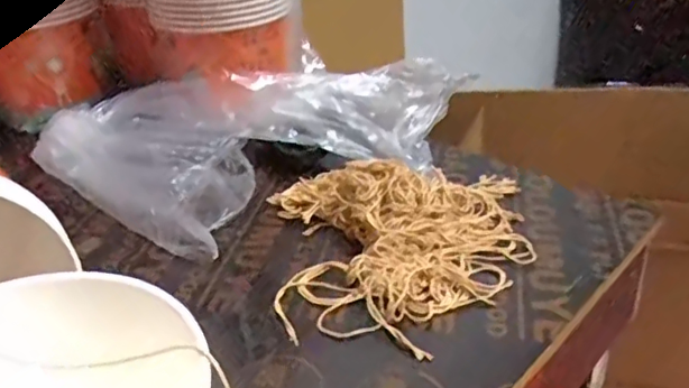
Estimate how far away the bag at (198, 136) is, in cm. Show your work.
Edges: (32, 150), (443, 114)
True span ≈ 46.7 cm
Span in pixels = √((443 − 32)² + (150 − 114)²) = 413 px
Focal length ≈ 630 px
Distance = focal length × true span ÷ span in pixels = 630 × 46.7 ÷ 413 = 71.2 cm
